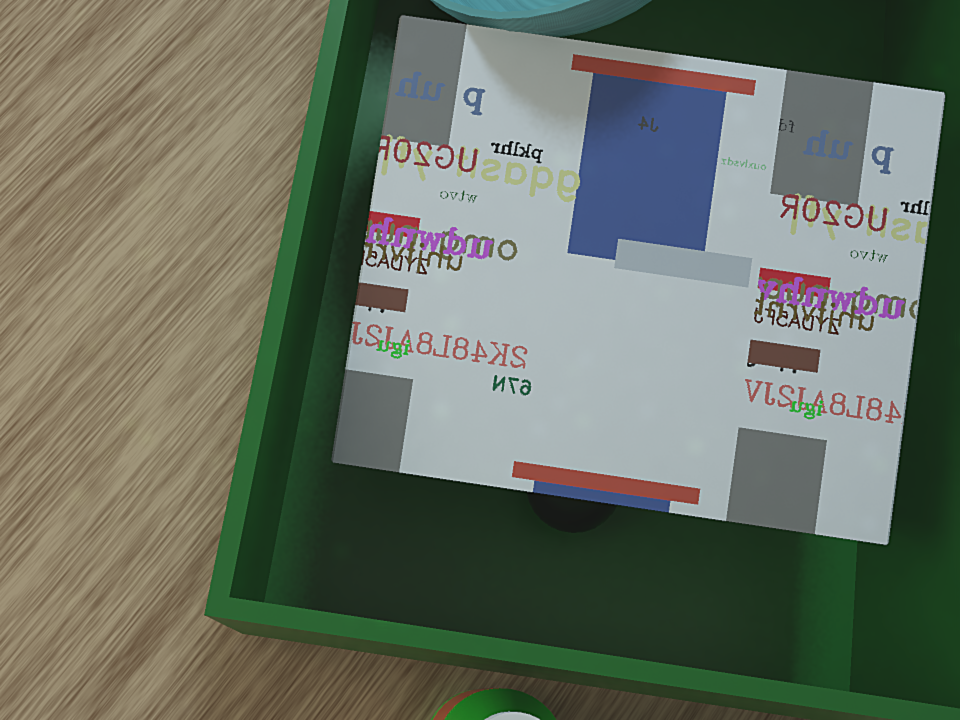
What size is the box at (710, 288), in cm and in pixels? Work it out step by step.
Real span ≈ 19.7 cm
Opposite edges: (365, 240), (916, 318)
Span in pixels = sqrt((916 - 365)^2 + (318 - 240)^2) = 556 px
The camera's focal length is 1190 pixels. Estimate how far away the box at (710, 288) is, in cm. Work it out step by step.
Distance = focal length * real span / span in pixels = 1190 * 19.7 / 556 = 42.2 cm
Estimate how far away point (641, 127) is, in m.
0.424
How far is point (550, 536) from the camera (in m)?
0.504
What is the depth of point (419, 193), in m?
0.423
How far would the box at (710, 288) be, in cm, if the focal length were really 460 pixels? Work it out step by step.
Distance = focal length * real span / span in pixels = 460 * 19.7 / 556 = 16.3 cm
